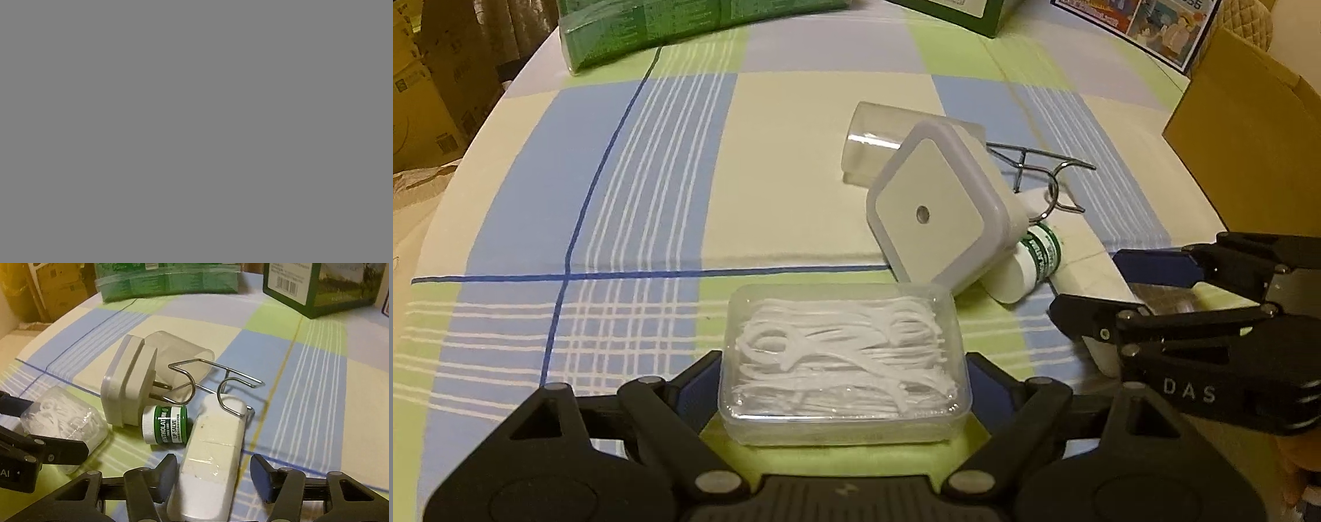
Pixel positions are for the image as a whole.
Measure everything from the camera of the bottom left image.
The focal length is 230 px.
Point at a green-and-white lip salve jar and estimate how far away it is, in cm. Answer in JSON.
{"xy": [165, 424], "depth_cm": 16.4}
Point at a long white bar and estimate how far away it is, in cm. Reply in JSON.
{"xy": [211, 462], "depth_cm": 15.1}
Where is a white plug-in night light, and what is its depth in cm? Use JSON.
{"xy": [129, 389], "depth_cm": 14.9}
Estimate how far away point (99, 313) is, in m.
0.35
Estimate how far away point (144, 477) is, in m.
0.09
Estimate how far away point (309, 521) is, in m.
0.12
